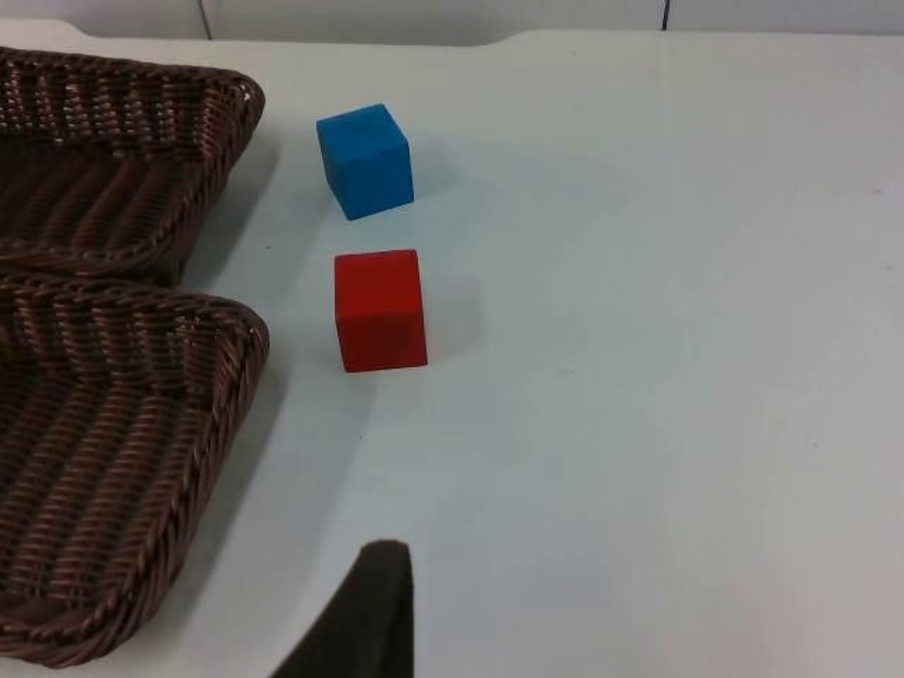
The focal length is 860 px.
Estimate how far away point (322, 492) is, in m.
0.45
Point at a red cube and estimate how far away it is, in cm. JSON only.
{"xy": [379, 310], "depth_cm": 46.3}
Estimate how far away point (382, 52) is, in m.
0.72
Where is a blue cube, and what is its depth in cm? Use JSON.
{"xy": [365, 161], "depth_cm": 55.1}
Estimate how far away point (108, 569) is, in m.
0.41
